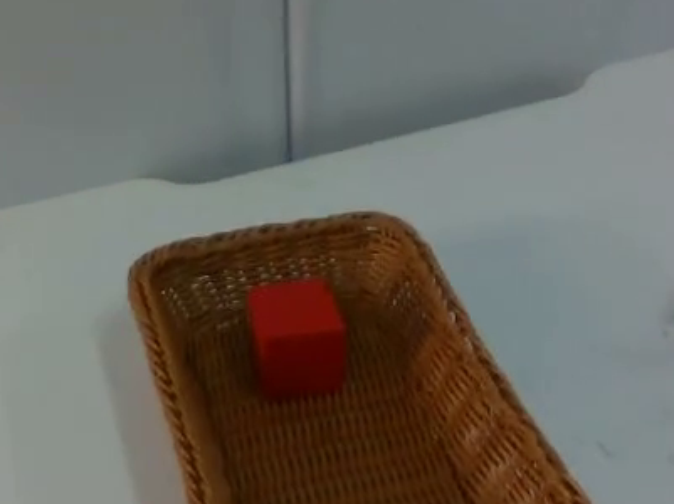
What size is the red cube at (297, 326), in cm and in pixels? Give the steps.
Physical size ~ 6.7 cm
Edges: (292, 283), (305, 393)
Apparent size = sqrt((305 - 292)**2 + (393 - 283)**2) = 111 px
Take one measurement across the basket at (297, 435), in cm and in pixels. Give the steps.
Physical size ~ 18.5 cm
Edges: (182, 467), (505, 380)
Apparent size = sqrt((505 - 182)**2 + (467 - 380)**2) = 335 px
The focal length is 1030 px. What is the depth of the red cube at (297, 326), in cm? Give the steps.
Depth = focal length * physical size / apparent size = 1030 * 6.7 / 111 = 62.2 cm
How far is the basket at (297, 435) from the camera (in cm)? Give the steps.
Depth = focal length * physical size / apparent size = 1030 * 18.5 / 335 = 56.9 cm
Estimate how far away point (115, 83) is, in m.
0.775
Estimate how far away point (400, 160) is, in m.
0.835
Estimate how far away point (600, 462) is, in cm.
59.7
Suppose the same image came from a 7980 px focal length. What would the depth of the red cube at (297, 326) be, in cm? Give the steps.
Depth = focal length * physical size / apparent size = 7980 * 6.7 / 111 = 481.7 cm
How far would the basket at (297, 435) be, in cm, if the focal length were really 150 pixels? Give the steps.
Depth = focal length * physical size / apparent size = 150 * 18.5 / 335 = 8.3 cm
